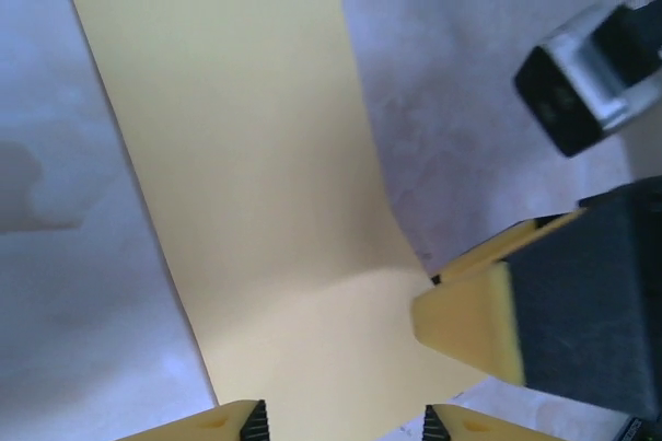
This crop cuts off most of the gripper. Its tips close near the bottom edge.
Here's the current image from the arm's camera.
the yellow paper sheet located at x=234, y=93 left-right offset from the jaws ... Left: 0.04m.
